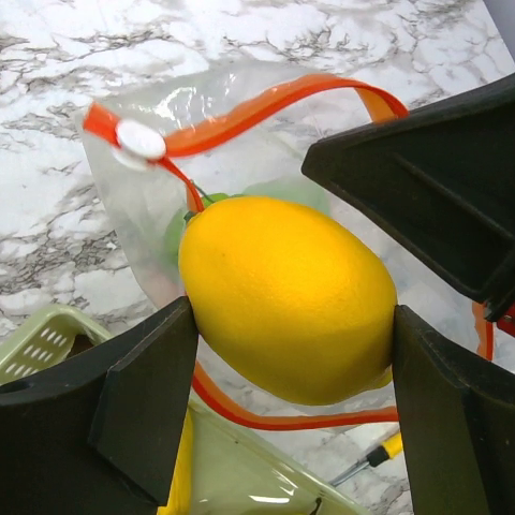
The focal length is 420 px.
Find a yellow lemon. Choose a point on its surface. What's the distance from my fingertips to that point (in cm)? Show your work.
Where the fingertips would meet: pixel (291, 315), depth ≈ 14.9 cm
Yellow lemon: pixel (293, 299), depth ≈ 12.2 cm
Ahead = object depth − fingertip depth = 12.2 − 14.9 = -2.7 cm
Right of the fingertips ≈ 0.2 cm
Down from the fingertips ≈ -0.8 cm
Straight-line distance = √(ahead² + right² + down²) = √((-2.7)² + 0.2² + (-0.8)²) = 2.8 cm
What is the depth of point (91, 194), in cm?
39.8
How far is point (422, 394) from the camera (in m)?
0.100
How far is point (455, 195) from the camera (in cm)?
13.1
